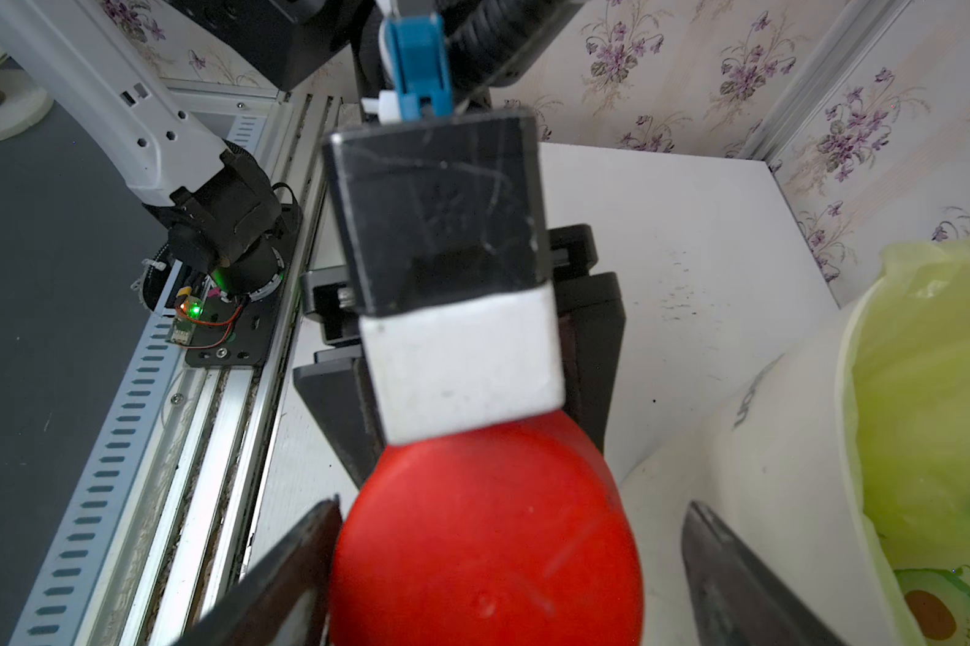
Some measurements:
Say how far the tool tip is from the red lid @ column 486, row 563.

2.0 cm

